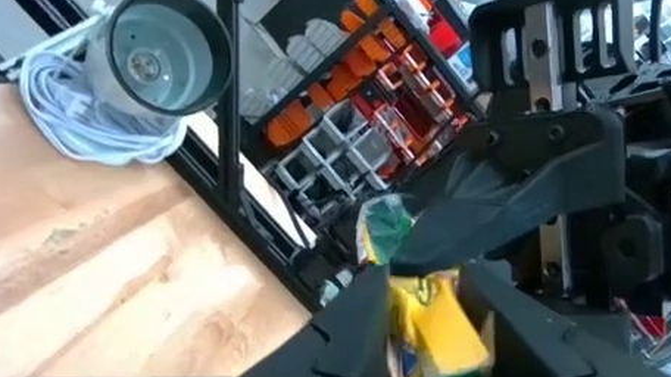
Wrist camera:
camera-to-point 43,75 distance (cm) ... 48
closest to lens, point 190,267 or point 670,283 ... point 670,283
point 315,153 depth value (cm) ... 221
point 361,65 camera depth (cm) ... 245
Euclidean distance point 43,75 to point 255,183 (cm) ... 31
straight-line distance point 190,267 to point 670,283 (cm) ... 44
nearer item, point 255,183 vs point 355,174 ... point 255,183
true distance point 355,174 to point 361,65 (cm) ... 61
